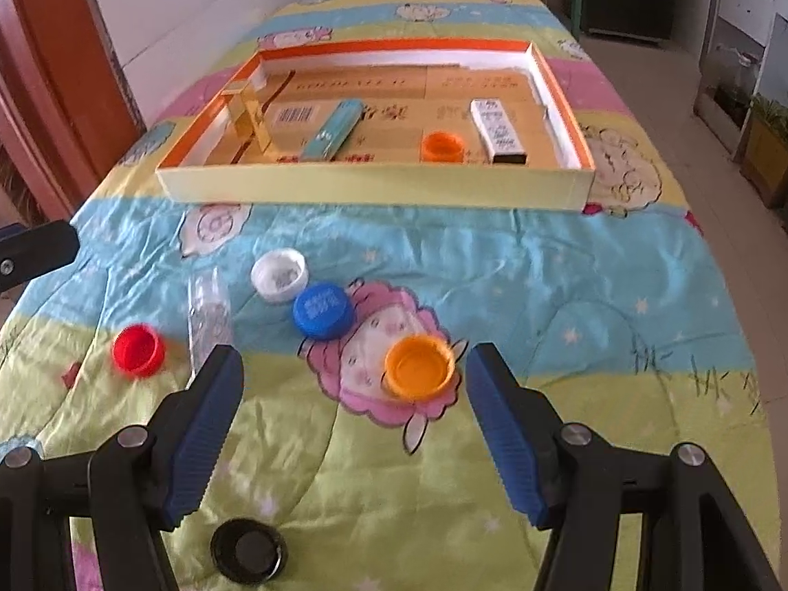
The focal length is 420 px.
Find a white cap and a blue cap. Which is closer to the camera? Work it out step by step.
White cap: at (279, 274), depth: about 23.5 cm
Blue cap: at (321, 308), depth: about 20.8 cm
Compare the depths: 20.8 < 23.5
Answer: blue cap
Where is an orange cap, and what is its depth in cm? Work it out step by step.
Location: (421, 361)
Edge pixels: (384, 368), (453, 368)
Size in the image = 453 - 384 = 69 px
Real size: about 3.1 cm
Distance = focal length * real size / size in the image = 420 * 3.1 / 69 = 18.9 cm
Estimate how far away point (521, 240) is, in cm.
23.8
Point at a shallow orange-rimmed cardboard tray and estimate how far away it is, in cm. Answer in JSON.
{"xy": [417, 88], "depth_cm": 38.2}
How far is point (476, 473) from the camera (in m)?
0.152
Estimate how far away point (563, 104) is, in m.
0.287
